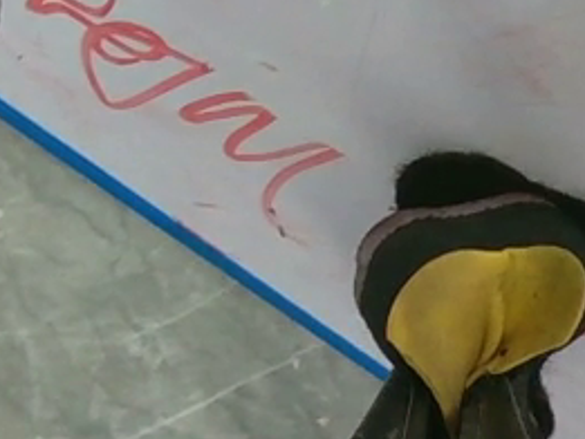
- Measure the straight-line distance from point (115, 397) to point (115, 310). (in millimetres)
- 22mm
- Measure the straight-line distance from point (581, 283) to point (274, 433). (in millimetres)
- 128mm
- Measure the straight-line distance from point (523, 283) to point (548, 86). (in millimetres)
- 25mm
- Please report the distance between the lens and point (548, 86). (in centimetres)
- 11.8cm
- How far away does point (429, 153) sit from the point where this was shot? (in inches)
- 5.5in
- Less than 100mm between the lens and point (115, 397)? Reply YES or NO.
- NO
